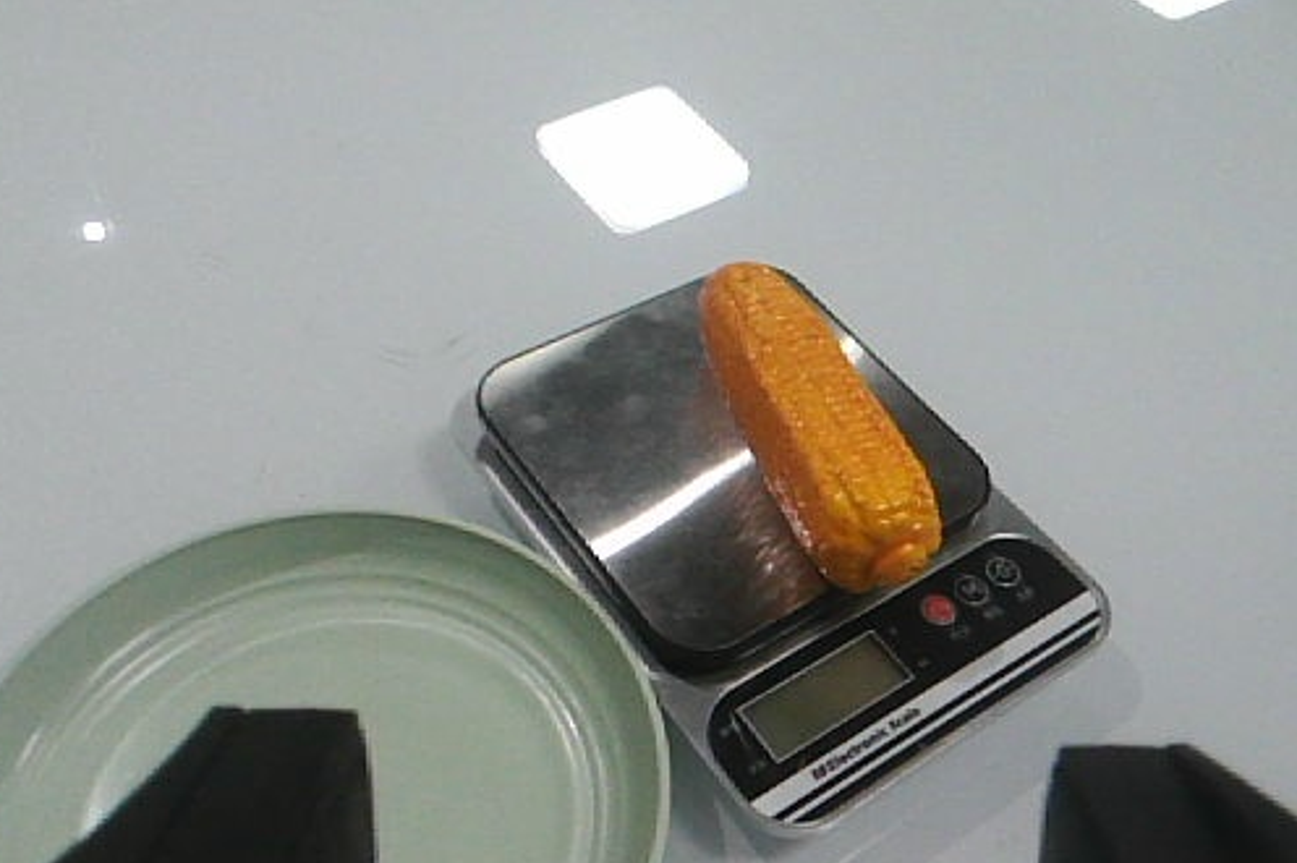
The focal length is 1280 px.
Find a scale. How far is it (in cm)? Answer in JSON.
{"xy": [809, 689], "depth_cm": 39.3}
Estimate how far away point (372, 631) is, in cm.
41.3
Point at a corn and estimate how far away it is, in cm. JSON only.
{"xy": [845, 474], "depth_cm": 37.8}
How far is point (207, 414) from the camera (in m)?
0.477
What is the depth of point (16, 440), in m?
0.463
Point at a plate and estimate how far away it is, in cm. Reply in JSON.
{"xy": [500, 702], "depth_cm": 40.1}
